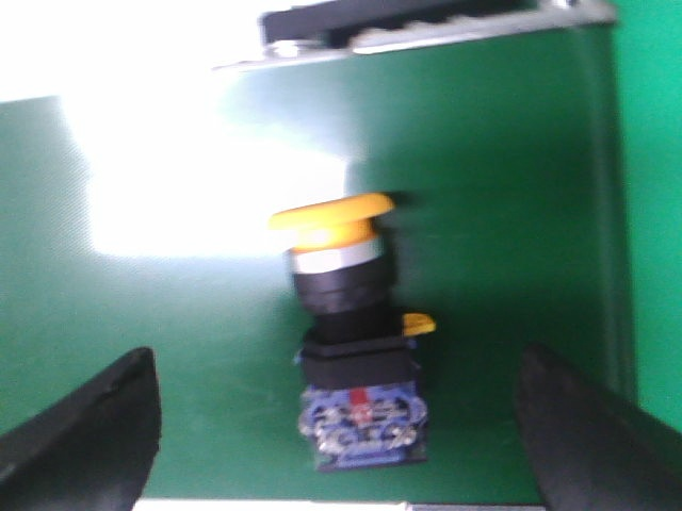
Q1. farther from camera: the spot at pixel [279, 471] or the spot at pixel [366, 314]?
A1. the spot at pixel [279, 471]

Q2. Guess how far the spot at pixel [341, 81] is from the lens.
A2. 17 centimeters

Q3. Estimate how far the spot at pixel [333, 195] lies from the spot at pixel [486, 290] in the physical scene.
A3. 6 centimeters

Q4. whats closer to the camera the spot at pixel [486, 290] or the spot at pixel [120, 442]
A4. the spot at pixel [120, 442]

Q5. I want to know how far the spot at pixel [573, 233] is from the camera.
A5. 17 centimeters

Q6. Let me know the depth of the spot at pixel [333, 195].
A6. 17 centimeters

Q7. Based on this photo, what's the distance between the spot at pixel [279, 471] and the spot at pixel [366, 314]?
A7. 7 centimeters

